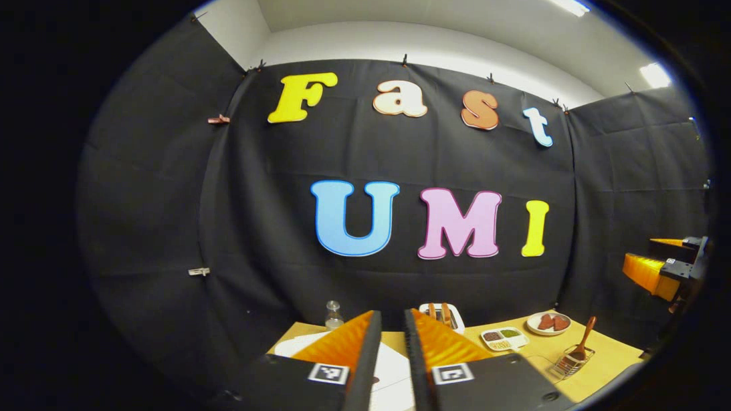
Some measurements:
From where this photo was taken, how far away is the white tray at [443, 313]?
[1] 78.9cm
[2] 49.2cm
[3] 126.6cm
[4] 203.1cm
2
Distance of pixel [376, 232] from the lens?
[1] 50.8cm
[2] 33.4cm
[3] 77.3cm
3
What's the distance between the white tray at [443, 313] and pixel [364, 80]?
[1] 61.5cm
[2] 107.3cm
2
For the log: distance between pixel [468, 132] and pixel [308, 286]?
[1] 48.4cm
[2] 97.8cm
2
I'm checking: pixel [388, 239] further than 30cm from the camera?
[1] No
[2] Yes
2
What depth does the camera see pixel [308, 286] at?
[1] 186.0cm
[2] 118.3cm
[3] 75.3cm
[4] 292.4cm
3
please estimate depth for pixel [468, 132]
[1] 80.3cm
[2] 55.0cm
1
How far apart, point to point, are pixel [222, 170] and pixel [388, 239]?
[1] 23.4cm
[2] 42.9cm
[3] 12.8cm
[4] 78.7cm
4
